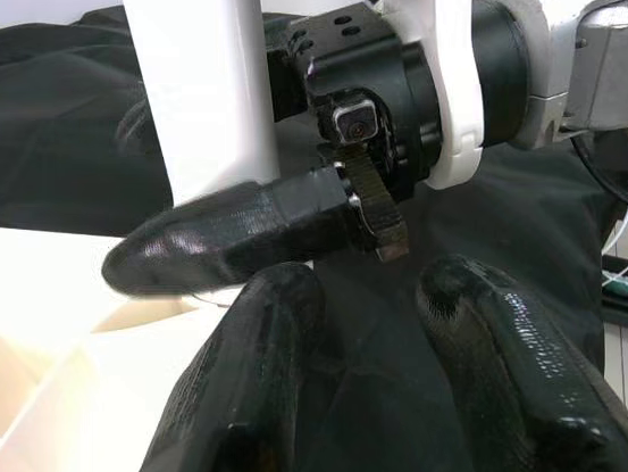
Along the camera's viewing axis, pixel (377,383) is 18.8cm out.
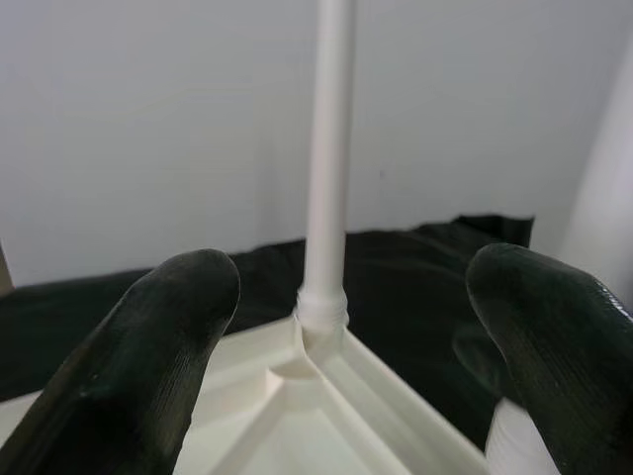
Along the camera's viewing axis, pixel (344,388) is 34.4cm out.
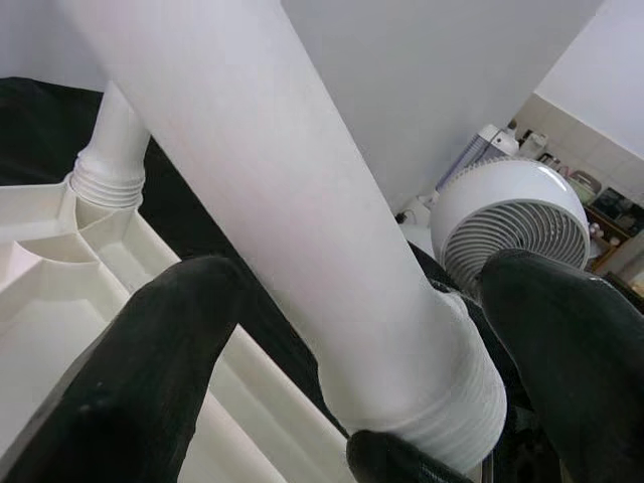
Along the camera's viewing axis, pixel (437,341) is 9.2cm out.
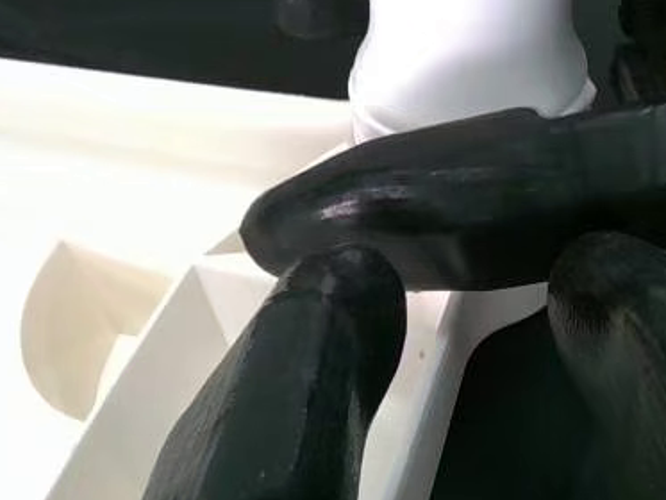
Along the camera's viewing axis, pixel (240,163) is 17.5cm out.
